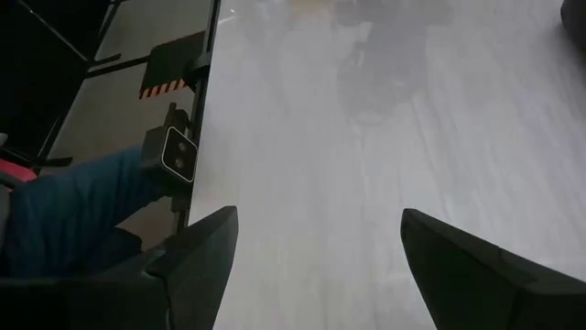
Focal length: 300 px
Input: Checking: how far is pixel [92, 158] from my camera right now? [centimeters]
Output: Close to 160.4 cm.
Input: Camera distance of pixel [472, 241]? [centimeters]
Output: Approximately 7.8 cm.
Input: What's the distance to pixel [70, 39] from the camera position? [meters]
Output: It's about 1.921 m away.
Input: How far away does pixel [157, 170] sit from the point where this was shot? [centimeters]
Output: 25.5 cm or so.
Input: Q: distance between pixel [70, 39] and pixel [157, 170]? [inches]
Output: Somewhere around 90.6 in.
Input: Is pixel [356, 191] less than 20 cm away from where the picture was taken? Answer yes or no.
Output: no
